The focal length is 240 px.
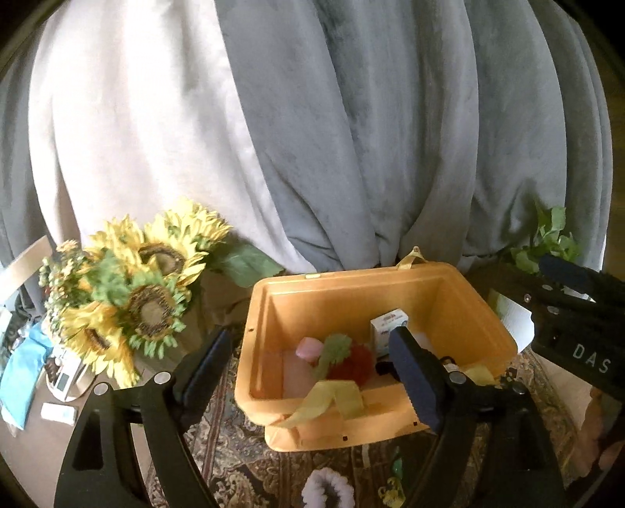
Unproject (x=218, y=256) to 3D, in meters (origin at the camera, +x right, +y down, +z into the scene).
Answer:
(-0.124, -0.011, 0.310)

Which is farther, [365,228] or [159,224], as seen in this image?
[365,228]

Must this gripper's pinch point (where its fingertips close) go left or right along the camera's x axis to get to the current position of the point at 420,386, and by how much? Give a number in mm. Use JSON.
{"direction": "right", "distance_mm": 41}

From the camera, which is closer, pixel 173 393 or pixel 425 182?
pixel 173 393

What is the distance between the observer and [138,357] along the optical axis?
15.7cm

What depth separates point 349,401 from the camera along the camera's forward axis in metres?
0.160

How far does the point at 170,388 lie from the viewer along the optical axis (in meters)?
0.066

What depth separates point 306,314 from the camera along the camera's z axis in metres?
0.340

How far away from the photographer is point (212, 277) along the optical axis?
384mm

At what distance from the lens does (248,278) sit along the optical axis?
0.309m

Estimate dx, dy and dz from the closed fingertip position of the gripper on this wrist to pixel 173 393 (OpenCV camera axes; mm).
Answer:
(-47, 10, -66)

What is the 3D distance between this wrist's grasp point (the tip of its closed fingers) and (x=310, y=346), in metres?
0.230

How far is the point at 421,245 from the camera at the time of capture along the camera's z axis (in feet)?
1.120

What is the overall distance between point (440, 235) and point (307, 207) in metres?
0.216

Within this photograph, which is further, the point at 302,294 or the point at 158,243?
the point at 302,294

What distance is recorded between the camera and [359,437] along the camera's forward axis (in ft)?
0.780

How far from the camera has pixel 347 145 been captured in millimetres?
262

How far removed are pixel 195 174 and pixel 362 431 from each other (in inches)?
15.71

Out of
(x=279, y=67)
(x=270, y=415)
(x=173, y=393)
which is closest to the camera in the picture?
(x=173, y=393)

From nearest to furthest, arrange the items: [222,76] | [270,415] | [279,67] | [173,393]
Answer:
[173,393]
[270,415]
[279,67]
[222,76]

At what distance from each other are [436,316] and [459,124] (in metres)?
0.287

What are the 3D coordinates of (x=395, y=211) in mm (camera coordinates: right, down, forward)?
(130, -82, 344)

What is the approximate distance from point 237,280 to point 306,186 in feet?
0.508

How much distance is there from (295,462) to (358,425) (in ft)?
0.313

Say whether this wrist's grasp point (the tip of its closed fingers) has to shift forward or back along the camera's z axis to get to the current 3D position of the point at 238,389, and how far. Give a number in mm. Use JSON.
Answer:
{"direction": "forward", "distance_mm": 51}

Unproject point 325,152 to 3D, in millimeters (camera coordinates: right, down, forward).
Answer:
(19, -138, 270)

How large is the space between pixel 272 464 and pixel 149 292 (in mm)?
247
